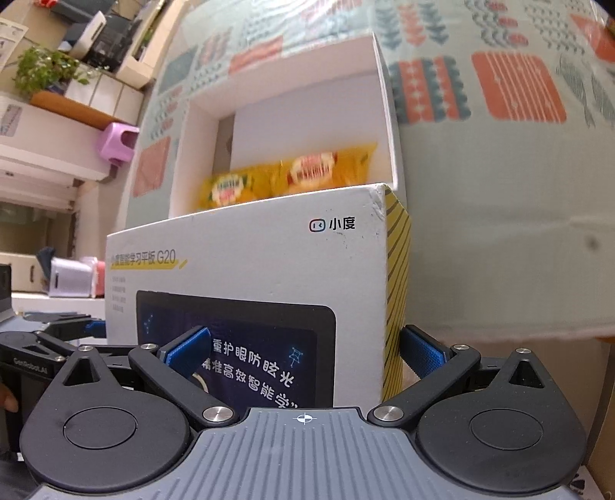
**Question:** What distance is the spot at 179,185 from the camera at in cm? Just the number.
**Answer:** 30.9

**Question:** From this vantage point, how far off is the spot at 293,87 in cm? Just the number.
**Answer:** 30.9

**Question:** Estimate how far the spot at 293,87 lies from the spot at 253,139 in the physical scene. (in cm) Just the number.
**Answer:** 8.4

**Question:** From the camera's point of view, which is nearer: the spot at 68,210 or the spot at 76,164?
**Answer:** spot at 76,164

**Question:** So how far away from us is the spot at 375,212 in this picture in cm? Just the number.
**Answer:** 10.1

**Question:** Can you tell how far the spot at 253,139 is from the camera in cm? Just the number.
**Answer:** 33.1

